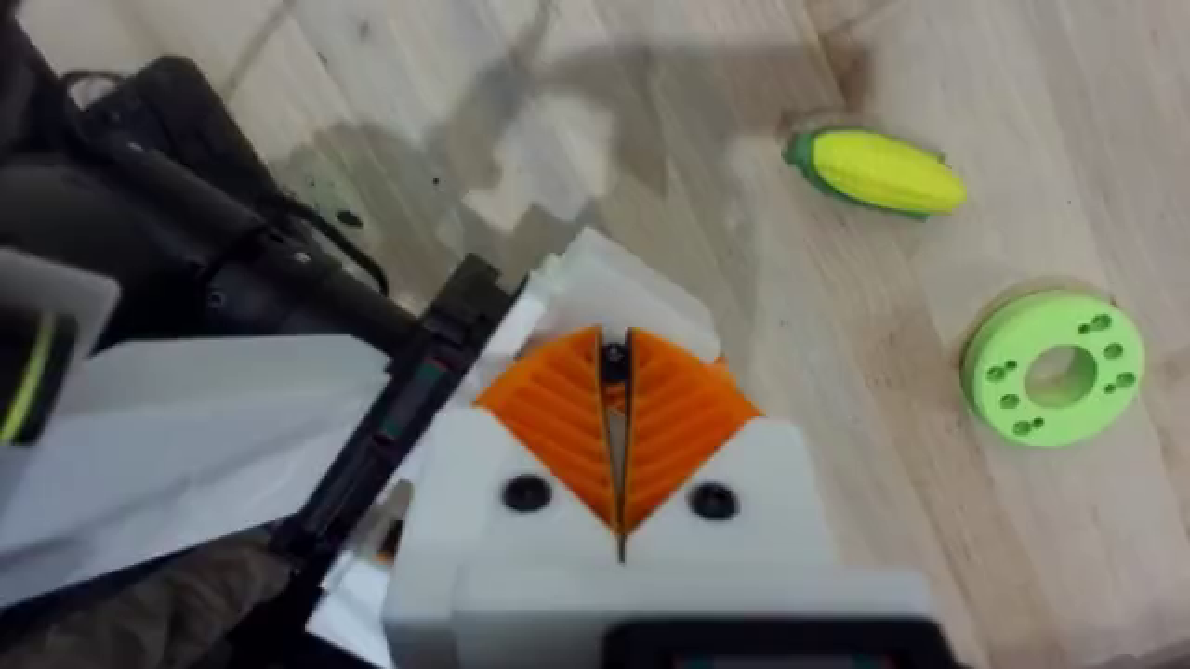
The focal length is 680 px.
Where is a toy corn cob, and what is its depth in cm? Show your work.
Pixel: (878, 168)
Edges: (789, 141), (965, 199)
Size in the image = √((965 - 789)² + (199 - 141)²) = 185 px
Actual size ≈ 9.3 cm
Distance = focal length · actual size / size in the image = 680 · 9.3 / 185 = 34.2 cm
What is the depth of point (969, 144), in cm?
35.3
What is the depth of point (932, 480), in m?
0.414
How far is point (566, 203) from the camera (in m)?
0.370
